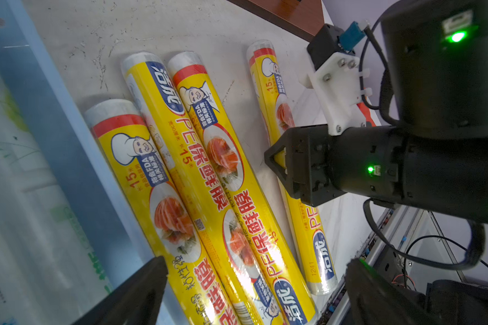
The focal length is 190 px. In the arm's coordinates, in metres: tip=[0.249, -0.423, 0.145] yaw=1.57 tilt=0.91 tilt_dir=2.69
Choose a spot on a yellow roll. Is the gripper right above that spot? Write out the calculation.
Yellow roll: pixel (192, 81)
Where the gripper would land: (209, 250)
Offset right in the image: about -0.035 m
Offset up in the image: about 0.155 m
Image right, in the arm's axes = (cos(yaw), sin(yaw)) = (cos(1.57), sin(1.57)) = (0.001, 1.000)
Image up, in the arm's axes = (-sin(yaw), cos(yaw)) = (-1.000, 0.001)
Move = offset right * image right + offset up * image up = -0.035 * (0.001, 1.000) + 0.155 * (-1.000, 0.001) = (-0.155, -0.035) m
Target = tip + move = (0.249, -0.423) + (-0.155, -0.035) = (0.094, -0.458) m
Distance to move = sqrt((-0.155)^2 + (-0.035)^2) = 0.159 m
Lined up (within 0.02 m)? 0.159 >= 0.02, so no
